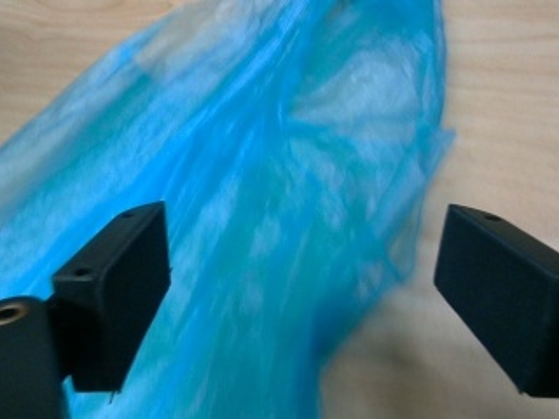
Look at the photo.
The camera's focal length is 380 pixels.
Of the bag @ (245, 219) and the spot at (186, 25), which is a longer way from the camera?

The spot at (186, 25).

What's the distance to the spot at (276, 60) from the camera position, in cm?

20.1 centimeters.

Would you say the spot at (208, 320) sits under 7 centimeters away from the camera?

No.

